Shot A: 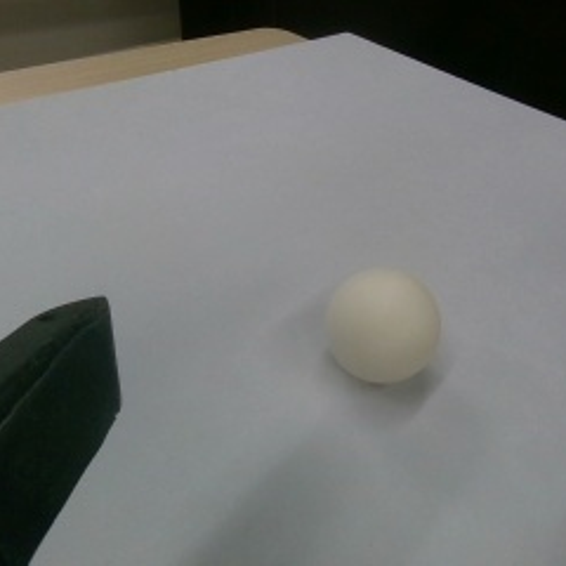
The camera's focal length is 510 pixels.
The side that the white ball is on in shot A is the right.
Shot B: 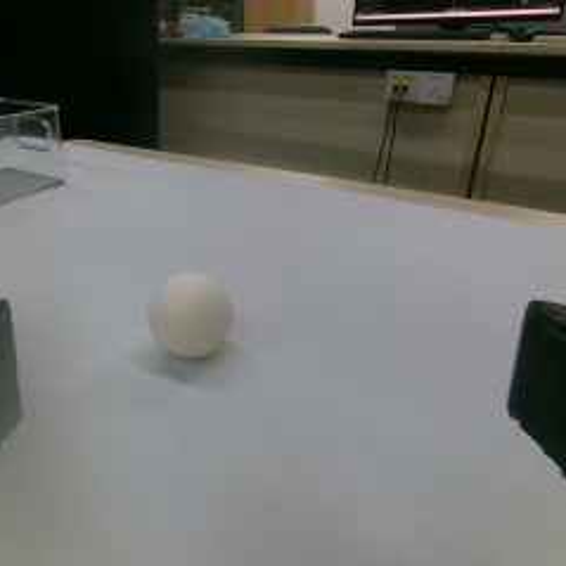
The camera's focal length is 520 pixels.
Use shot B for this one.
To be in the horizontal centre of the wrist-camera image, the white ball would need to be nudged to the right.
